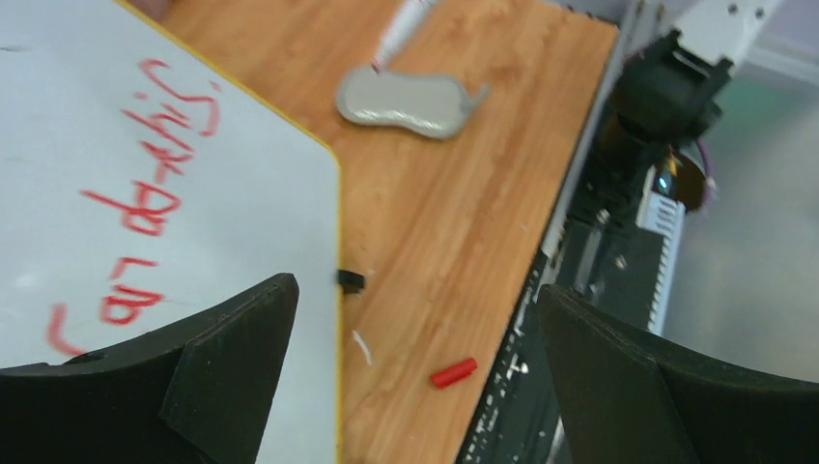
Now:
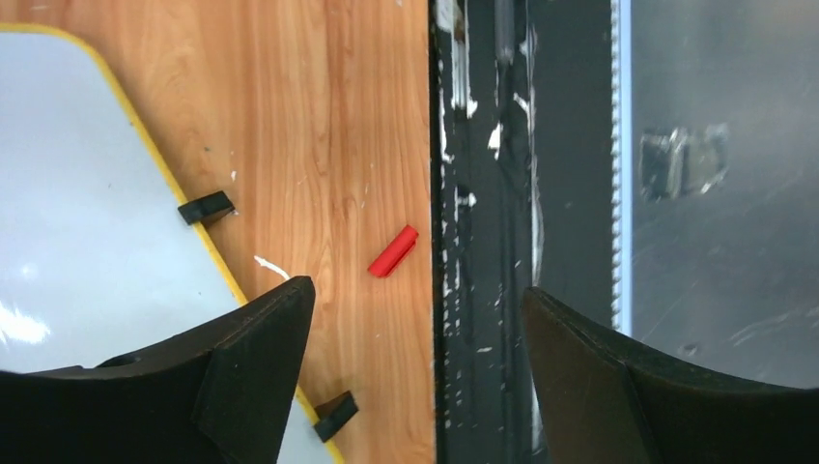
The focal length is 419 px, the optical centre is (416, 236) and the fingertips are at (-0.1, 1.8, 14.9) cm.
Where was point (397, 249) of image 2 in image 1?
[457, 371]
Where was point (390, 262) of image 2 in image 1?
[449, 378]
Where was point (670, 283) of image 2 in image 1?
out of view
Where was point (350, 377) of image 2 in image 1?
[373, 461]
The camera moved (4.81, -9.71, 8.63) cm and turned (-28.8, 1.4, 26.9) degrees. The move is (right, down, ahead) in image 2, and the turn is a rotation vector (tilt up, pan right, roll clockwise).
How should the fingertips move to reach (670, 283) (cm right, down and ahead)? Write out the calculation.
In image 1: out of view, so can't triangulate
Depth by eye ≈ 28.3 cm
Right of the camera ≈ 17.4 cm
Down from the camera ≈ 3.2 cm
Offset = (right, down, depth) - fingertips = (17.4, 3.2, 28.3) - (-0.1, 1.8, 14.9) = (17.5, 1.4, 13.4) cm
Between the fingers? no
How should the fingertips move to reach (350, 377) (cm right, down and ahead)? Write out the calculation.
In image 1: (373, 461)
Lens distortion: small
With the camera's turn undone = (373, 461) rotated by (28.8, -1.4, -26.9) degrees = (417, 237)
Disparity in y = 237 - 377 = -140 px
Pixels from centre = 237 - 236 = 1 px
Depth = (focal length * move down - pixels from centre * move ahead) / disparity = (419 * (-9.71) - 1 * 8.63) / (-140) = (-4068.49 - 8.63) / (-140) = -4077.12 / (-140) = 29.1 cm
Right of the camera ≈ -4.7 cm
Down from the camera ≈ 9.9 cm
Offset = (right, down, depth) - fingertips = (-4.7, 9.9, 29.1) - (-0.1, 1.8, 14.9) = (-4.6, 8.1, 14.2) cm
Between the fingers? no
